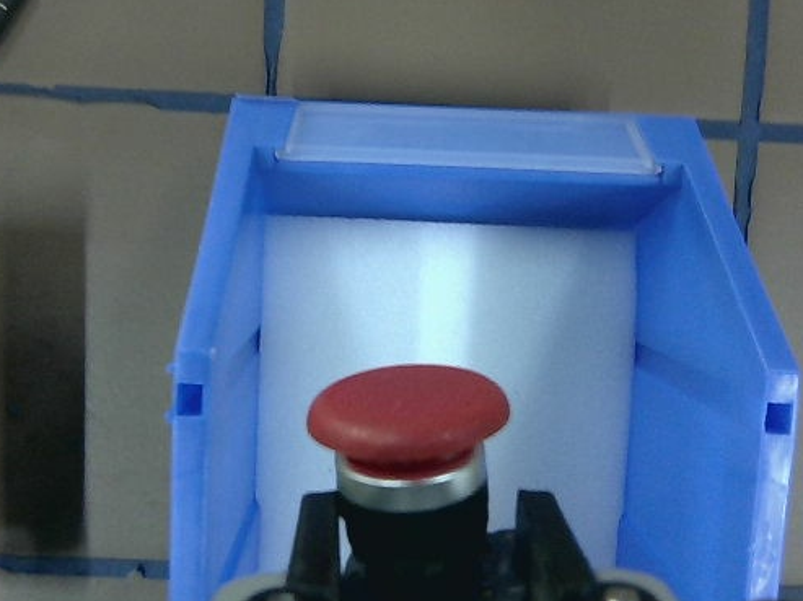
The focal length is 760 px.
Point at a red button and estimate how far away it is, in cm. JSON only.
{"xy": [403, 421], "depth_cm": 14.4}
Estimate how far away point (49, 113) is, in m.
0.367
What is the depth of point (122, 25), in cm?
36.3
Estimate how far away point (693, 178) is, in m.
0.301
